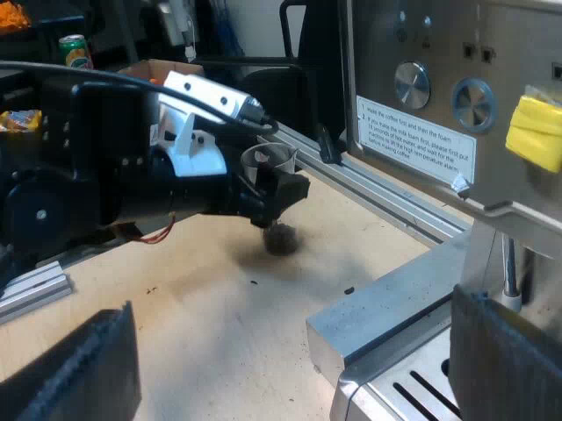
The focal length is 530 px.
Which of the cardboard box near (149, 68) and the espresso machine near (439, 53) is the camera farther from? cardboard box
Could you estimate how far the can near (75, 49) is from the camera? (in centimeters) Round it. 112
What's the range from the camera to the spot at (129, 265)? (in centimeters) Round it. 60
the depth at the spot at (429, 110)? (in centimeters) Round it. 22
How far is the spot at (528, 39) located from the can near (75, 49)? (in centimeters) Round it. 112
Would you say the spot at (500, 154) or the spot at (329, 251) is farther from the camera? spot at (329, 251)
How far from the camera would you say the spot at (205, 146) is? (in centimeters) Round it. 44
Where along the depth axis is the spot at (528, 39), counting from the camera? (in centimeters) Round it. 17
